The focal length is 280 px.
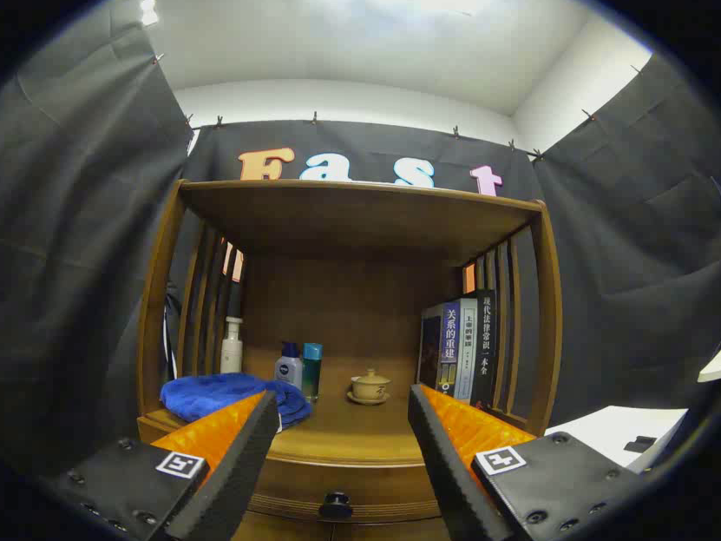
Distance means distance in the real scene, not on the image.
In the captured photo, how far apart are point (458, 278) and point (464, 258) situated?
0.097m

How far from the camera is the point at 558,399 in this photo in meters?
0.990

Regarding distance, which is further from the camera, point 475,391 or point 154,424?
point 475,391

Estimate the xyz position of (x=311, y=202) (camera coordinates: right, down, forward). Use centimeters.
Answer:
(-7.4, -12.0, 42.3)

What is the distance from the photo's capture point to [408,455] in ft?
0.944

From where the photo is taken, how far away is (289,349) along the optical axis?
1.867 feet

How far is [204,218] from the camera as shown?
0.476 m

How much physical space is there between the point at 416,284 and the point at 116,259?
1110mm

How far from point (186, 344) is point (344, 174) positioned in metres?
1.070

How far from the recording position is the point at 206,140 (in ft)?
4.191

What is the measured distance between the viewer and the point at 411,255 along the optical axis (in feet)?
2.182

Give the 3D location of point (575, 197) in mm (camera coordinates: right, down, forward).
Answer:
(1157, -453, 1147)

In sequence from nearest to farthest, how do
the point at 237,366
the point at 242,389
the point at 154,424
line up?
the point at 154,424 < the point at 242,389 < the point at 237,366

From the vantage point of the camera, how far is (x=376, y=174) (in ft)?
4.057

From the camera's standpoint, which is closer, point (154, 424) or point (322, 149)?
point (154, 424)

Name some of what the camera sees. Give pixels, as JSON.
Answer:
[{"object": "drawer knob", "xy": [335, 505]}]

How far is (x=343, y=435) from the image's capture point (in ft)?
1.181

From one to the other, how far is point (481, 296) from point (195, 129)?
177.0 centimetres
